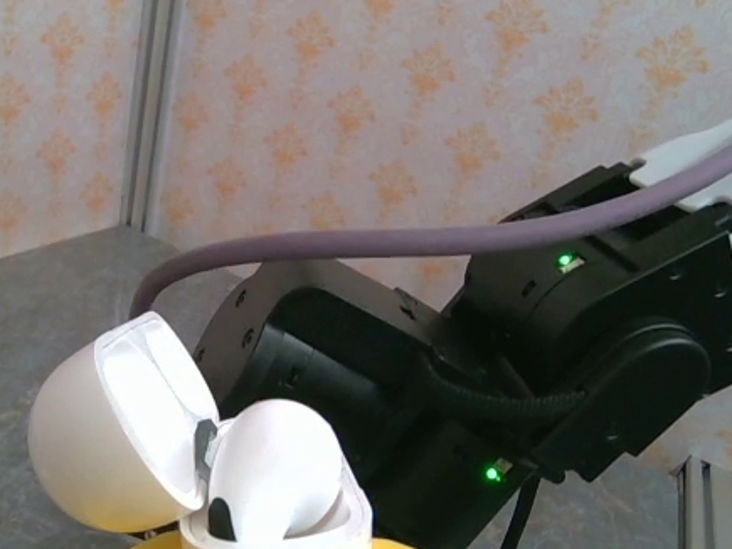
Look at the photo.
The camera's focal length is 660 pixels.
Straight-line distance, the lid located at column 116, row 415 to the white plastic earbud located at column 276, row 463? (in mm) 19
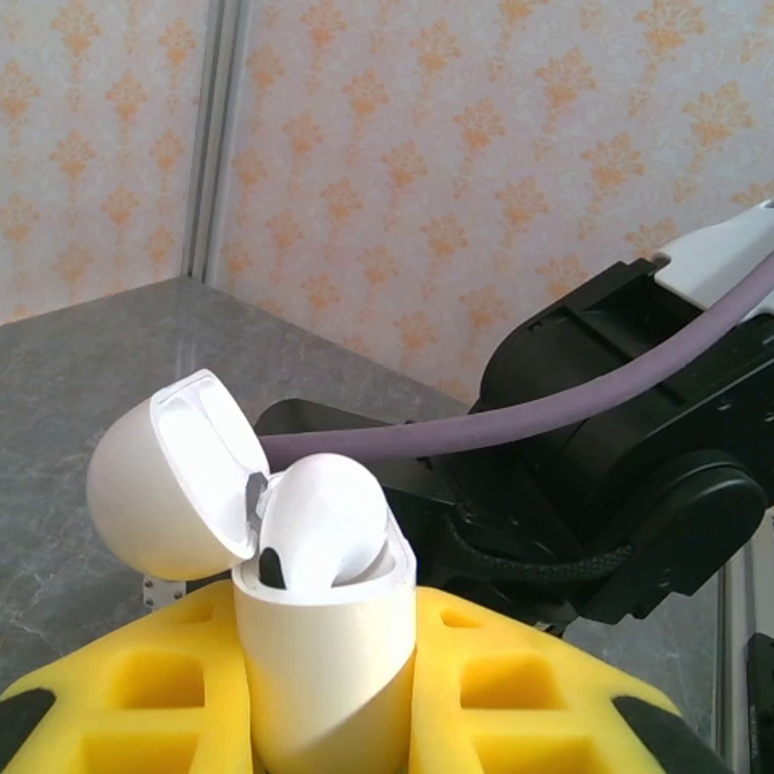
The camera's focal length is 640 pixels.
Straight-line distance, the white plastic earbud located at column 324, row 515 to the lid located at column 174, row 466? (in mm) 19
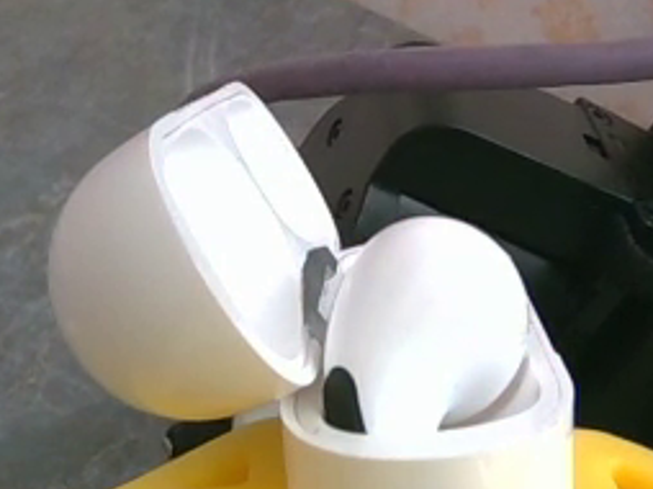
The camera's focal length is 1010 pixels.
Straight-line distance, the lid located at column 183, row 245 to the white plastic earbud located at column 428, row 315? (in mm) 21
